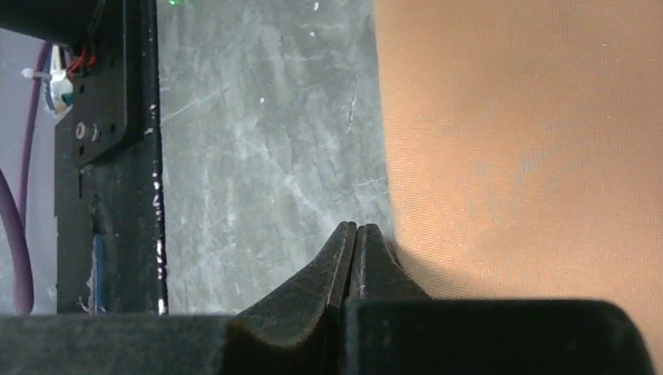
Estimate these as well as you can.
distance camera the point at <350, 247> Maybe 121 millimeters.
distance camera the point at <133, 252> Maybe 265 millimeters.
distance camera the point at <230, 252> Maybe 211 millimeters.
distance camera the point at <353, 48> Maybe 172 millimeters.
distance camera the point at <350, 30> Maybe 174 millimeters.
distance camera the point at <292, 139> Maybe 190 millimeters.
